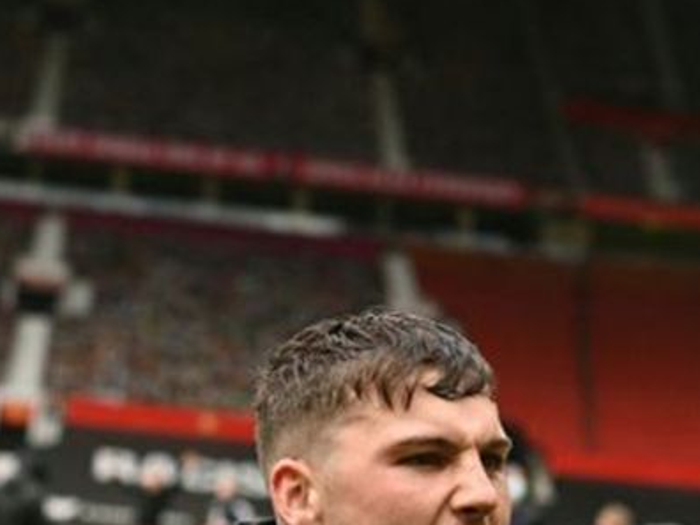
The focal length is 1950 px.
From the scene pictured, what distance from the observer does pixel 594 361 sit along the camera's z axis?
1684 inches

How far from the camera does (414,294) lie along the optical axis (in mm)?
44463

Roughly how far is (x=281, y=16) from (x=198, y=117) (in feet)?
15.9

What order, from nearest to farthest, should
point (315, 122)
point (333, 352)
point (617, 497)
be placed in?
point (333, 352) → point (617, 497) → point (315, 122)

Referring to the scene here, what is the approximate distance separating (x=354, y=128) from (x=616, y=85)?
23.9ft

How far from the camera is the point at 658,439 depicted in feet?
132

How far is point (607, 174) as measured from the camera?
47.5 m

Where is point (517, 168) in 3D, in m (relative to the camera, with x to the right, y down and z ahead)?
(4.01, -2.23, 47.08)

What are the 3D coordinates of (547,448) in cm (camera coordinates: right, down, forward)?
(389, 367, 3841)

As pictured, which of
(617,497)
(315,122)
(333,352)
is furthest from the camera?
(315,122)

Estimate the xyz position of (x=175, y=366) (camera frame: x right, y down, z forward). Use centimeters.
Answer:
(-363, 218, 4075)

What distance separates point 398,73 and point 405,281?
7.05 metres

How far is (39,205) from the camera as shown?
45.8 metres

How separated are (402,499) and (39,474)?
14.9 m

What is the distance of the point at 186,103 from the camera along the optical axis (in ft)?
154

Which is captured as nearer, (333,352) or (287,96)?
(333,352)

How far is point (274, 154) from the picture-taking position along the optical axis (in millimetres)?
45996

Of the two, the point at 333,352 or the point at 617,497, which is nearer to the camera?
the point at 333,352

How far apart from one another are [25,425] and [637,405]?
1345 cm

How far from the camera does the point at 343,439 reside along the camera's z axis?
258cm

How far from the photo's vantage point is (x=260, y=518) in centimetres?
277

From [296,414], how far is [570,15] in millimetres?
49943
